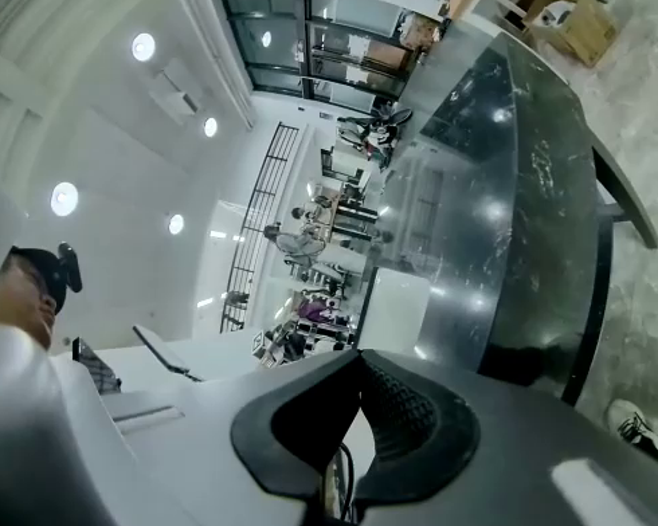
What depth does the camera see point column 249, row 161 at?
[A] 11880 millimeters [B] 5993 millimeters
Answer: B
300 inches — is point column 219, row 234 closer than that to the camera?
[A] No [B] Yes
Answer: B
